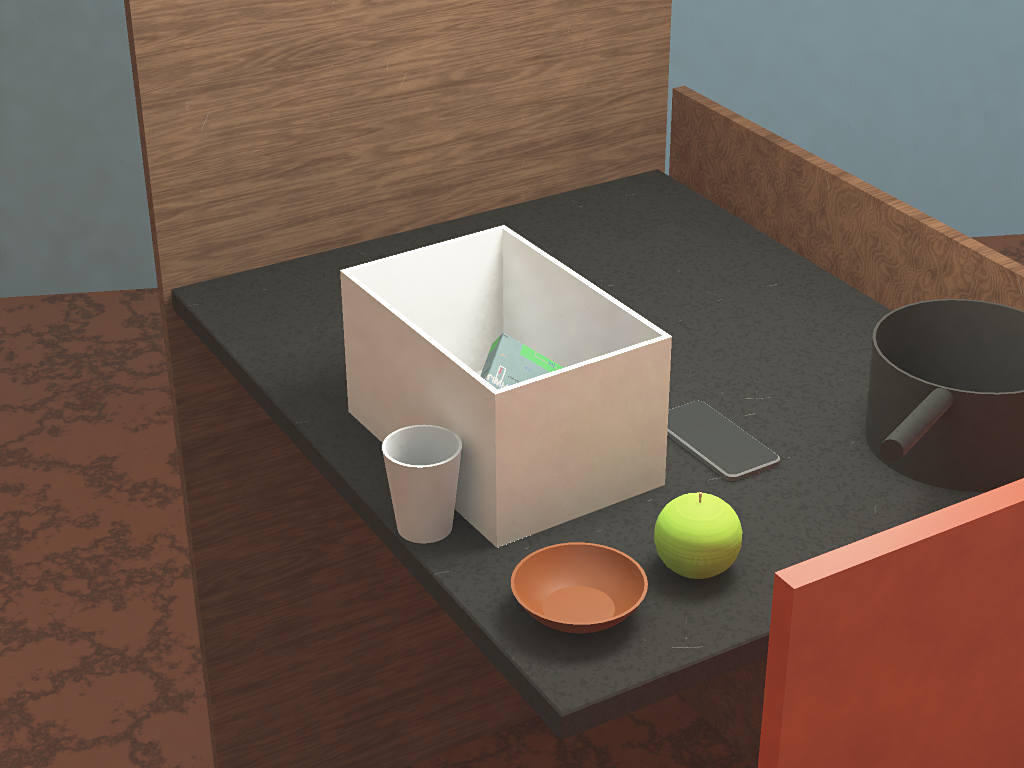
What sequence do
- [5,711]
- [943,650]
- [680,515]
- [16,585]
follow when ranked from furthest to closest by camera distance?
[16,585] → [5,711] → [680,515] → [943,650]

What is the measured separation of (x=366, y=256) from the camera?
2240 mm

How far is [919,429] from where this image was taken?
1.626m

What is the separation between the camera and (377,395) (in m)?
1.834

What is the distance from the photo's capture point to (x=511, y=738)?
280.0 cm

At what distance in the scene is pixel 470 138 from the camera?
2.292m

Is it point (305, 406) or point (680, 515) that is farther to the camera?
point (305, 406)

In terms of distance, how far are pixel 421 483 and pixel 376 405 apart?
0.209 metres

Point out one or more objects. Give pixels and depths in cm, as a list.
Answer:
- cup [423,480]: 165.2 cm
- phone [718,442]: 183.9 cm

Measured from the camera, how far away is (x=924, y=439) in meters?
1.761

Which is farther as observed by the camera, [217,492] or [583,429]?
[217,492]

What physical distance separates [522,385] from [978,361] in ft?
1.873

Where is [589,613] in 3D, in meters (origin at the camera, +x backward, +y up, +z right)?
(-1.597, -0.207, 0.070)

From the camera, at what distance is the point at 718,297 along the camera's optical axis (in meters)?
2.138

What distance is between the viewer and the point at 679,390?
6.389 ft

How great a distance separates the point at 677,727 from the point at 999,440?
1.206m

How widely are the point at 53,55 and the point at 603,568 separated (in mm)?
2618

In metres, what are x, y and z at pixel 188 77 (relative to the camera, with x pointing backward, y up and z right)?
(-2.054, 0.355, -0.375)
